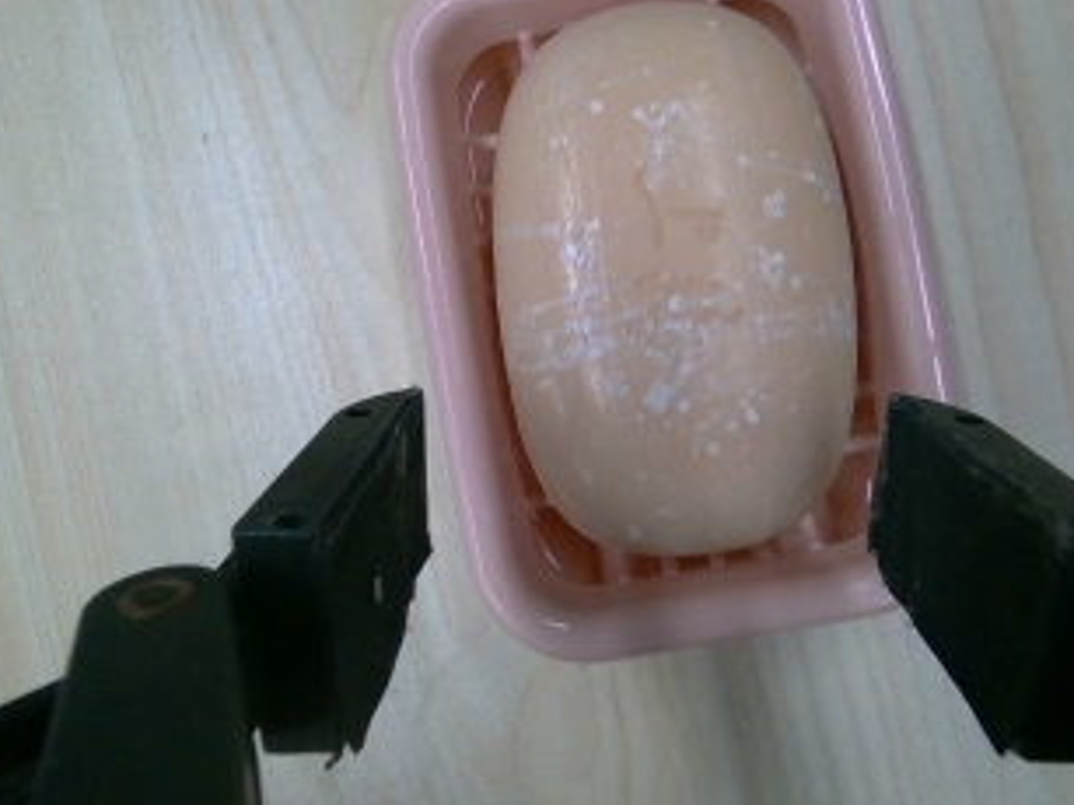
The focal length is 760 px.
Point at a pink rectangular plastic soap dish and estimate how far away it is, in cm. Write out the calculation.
Location: (589, 603)
Opposite edges: (427, 326), (926, 260)
Apparent size = √((926 − 427)² + (326 − 260)²) = 503 px
True size ≈ 8.4 cm
Depth = focal length × true size ÷ apparent size = 760 × 8.4 ÷ 503 = 12.7 cm
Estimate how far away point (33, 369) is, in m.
0.167
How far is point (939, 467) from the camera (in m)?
0.082
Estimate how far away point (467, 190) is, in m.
0.132
